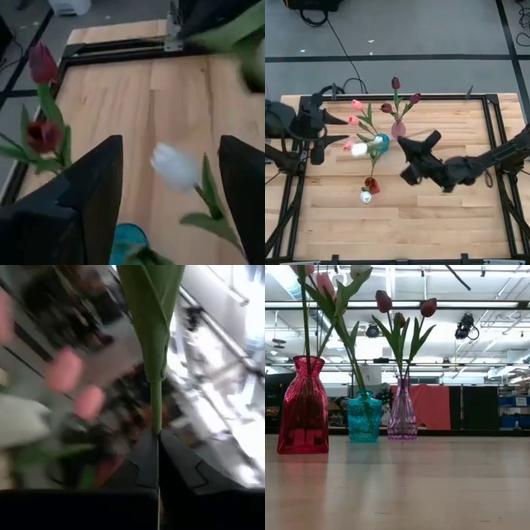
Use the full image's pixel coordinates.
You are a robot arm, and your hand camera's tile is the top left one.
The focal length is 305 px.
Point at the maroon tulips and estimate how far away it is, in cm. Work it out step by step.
Position in the image: (43, 63)
Endpoints: (32, 46), (50, 83)
Size in the image = √((50 - 32)² + (83 - 46)²) = 41 px
True size ≈ 4.8 cm
Distance from the camera = focal length · true size / size in the image = 305 · 4.8 / 41 = 35.7 cm
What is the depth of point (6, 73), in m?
2.325
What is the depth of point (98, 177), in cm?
7.2
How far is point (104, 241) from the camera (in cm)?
7.8
